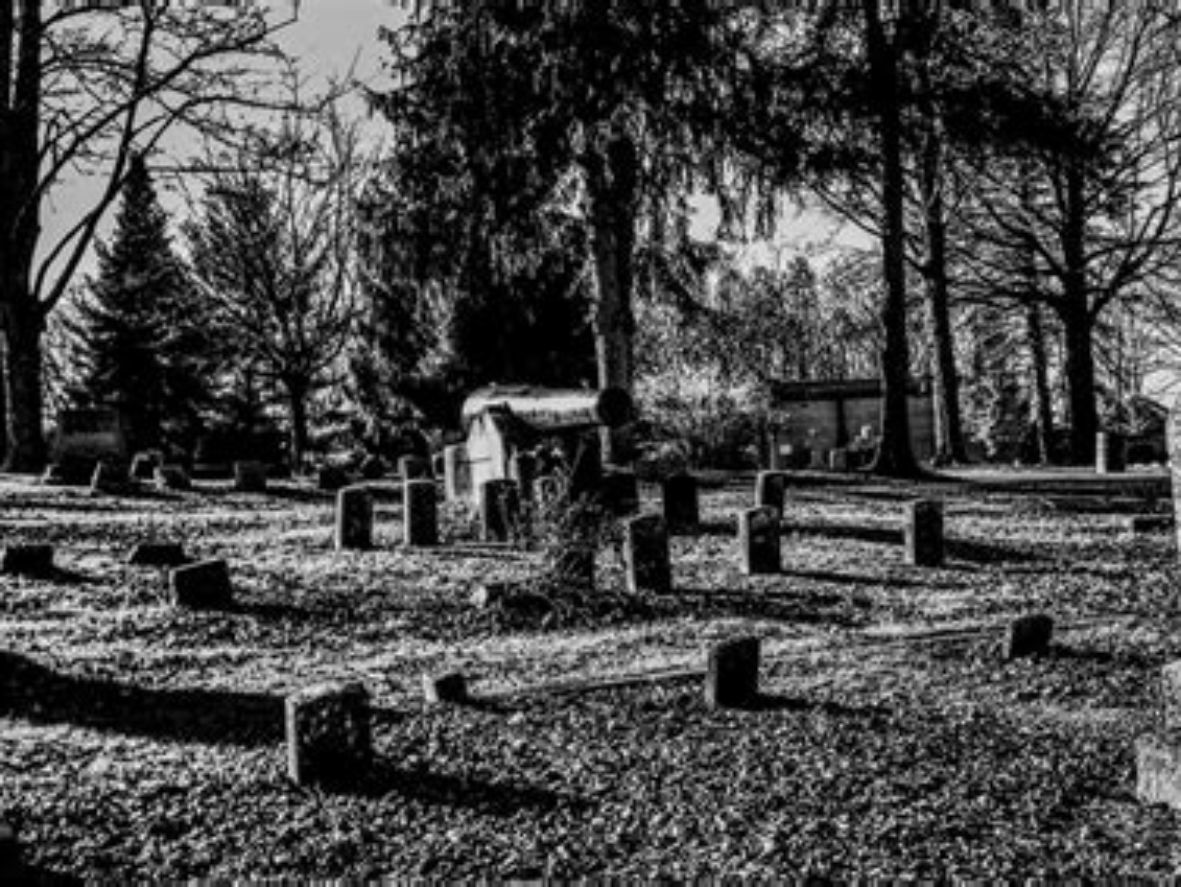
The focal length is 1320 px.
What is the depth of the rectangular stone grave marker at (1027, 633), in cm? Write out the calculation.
Edge pixels: (1006, 635), (1054, 635)
Physical span across the line of sight ≈ 25.9 cm
Span in the image = 1054 - 1006 = 48 px
Distance from the camera = focal length * physical span / span in the image = 1320 * 25.9 / 48 = 712.2 cm
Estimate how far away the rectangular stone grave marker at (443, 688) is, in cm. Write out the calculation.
Edge pixels: (423, 686), (468, 686)
Physical span across the line of sight ≈ 21.5 cm
Span in the image = 468 - 423 = 45 px
Distance from the camera = focal length * physical span / span in the image = 1320 * 21.5 / 45 = 630.7 cm
